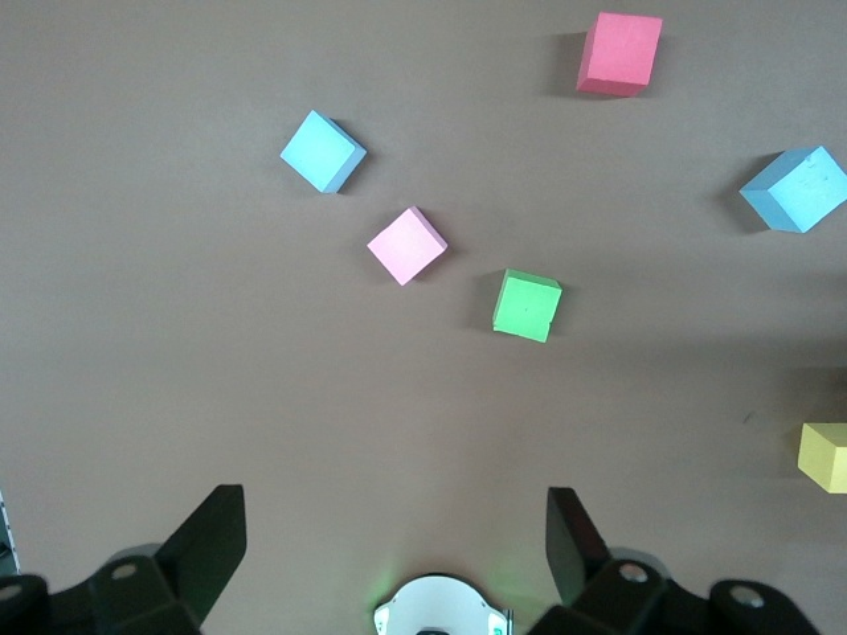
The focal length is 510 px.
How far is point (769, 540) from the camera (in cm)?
66.4
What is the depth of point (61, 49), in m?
0.594
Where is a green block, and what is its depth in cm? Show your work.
Location: (527, 300)
Edge pixels: (519, 335), (535, 275)
Size in the image = √((535 − 519)² + (335 − 275)²) = 62 px
Physical size ≈ 6.8 cm
Depth = focal length × physical size ÷ size in the image = 510 × 6.8 ÷ 62 = 55.9 cm
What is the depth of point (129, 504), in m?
0.742
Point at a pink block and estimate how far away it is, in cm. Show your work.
Location: (618, 53)
Edge pixels: (585, 47), (653, 61)
Size in the image = √((653 − 585)² + (61 − 47)²) = 69 px
Physical size ≈ 6.5 cm
Depth = focal length × physical size ÷ size in the image = 510 × 6.5 ÷ 69 = 48.0 cm
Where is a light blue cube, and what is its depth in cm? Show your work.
Location: (322, 151)
Edge pixels: (295, 133), (349, 174)
Size in the image = √((349 − 295)² + (174 − 133)²) = 68 px
Physical size ≈ 6.9 cm
Depth = focal length × physical size ÷ size in the image = 510 × 6.9 ÷ 68 = 51.8 cm
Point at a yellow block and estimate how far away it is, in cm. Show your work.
Location: (822, 459)
Edge pixels: (822, 423), (822, 486)
Size in the image = 486 − 423 = 63 px
Physical size ≈ 7.2 cm
Depth = focal length × physical size ÷ size in the image = 510 × 7.2 ÷ 63 = 58.3 cm
